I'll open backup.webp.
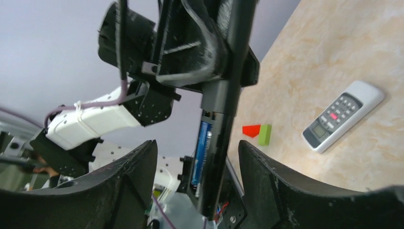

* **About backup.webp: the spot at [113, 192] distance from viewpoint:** 75 millimetres.
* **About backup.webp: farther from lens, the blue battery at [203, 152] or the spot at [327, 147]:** The spot at [327, 147].
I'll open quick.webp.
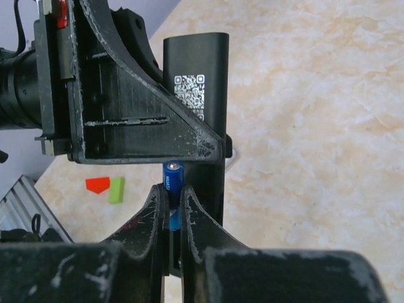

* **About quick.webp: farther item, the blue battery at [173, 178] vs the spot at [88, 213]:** The spot at [88, 213].
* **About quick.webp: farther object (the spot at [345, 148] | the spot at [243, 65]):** The spot at [243, 65].
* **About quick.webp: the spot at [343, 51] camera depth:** 477 millimetres.
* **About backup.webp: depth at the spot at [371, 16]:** 377 millimetres.
